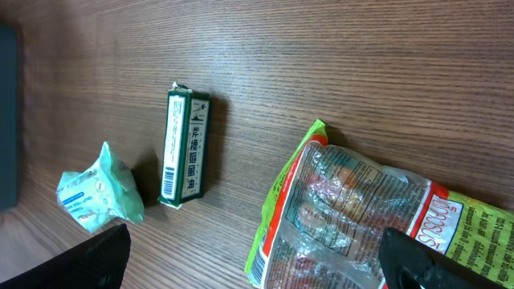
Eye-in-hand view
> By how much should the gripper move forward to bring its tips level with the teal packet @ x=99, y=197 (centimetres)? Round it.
13 centimeters
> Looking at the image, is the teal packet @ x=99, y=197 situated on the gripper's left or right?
left
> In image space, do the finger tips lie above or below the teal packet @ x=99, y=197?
below
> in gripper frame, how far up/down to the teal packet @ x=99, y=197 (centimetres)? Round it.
8 centimeters down
